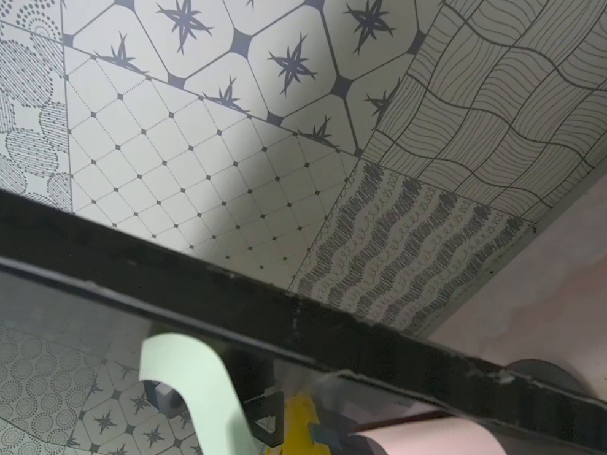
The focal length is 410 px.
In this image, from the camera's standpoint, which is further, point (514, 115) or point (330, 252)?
point (330, 252)

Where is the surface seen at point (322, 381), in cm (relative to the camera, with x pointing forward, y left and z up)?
(9.8, -0.5, -3.5)

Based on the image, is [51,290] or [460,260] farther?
[460,260]

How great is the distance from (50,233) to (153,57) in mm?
413

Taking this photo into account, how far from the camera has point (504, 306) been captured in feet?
1.858

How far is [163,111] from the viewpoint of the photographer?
1.598 ft

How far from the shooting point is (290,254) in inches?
25.23

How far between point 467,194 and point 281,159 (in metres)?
0.250

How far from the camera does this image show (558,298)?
0.484 meters

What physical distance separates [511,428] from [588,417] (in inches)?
1.21

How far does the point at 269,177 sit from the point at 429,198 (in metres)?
0.215

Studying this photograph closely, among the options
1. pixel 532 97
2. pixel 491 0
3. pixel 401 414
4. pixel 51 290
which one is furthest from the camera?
pixel 532 97

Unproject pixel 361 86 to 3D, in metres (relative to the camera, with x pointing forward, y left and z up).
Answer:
(0.453, -0.064, 0.142)

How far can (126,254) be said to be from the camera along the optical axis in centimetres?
8.6

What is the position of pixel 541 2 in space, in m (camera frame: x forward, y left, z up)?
(0.391, -0.224, 0.197)

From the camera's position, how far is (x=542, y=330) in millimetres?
493

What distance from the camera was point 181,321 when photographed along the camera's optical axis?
0.280ft

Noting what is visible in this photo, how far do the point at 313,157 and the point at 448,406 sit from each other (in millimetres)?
437

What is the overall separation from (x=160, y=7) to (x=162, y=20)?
11 mm

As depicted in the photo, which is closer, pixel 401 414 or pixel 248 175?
pixel 401 414

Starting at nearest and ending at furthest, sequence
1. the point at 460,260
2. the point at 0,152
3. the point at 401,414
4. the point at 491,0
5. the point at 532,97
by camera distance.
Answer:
the point at 401,414
the point at 491,0
the point at 532,97
the point at 0,152
the point at 460,260

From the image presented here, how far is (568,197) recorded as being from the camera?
0.532m

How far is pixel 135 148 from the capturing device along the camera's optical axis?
0.524m
